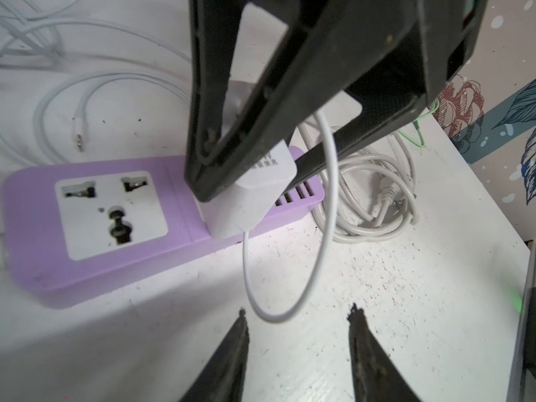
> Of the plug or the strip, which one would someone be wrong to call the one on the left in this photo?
the plug
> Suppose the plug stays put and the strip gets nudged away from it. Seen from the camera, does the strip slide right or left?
left
